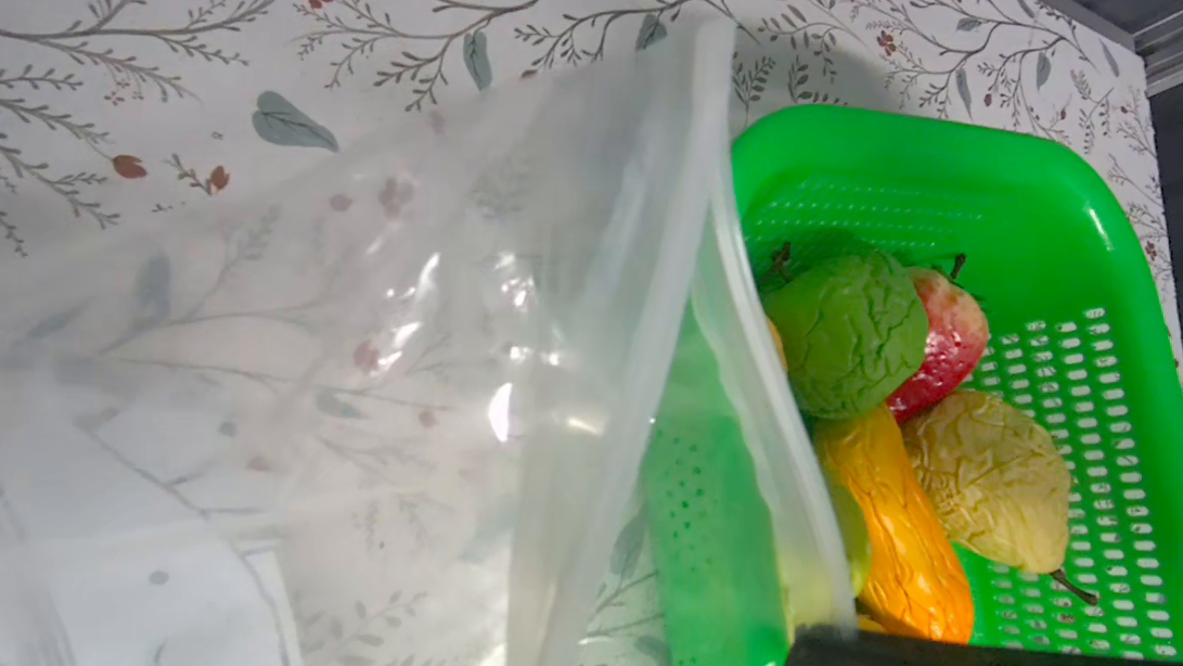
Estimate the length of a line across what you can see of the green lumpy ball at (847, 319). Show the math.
Real size ≈ 5.9 cm
Opposite edges: (828, 261), (877, 405)
Apparent size = sqrt((877 - 828)^2 + (405 - 261)^2) = 152 px
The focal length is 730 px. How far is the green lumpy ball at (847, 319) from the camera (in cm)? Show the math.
Distance = focal length * real size / apparent size = 730 * 5.9 / 152 = 28.3 cm
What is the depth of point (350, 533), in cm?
25.7
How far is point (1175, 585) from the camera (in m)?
0.323
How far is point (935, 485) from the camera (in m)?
0.341
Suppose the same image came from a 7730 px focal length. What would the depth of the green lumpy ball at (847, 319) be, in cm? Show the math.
Distance = focal length * real size / apparent size = 7730 * 5.9 / 152 = 300.0 cm
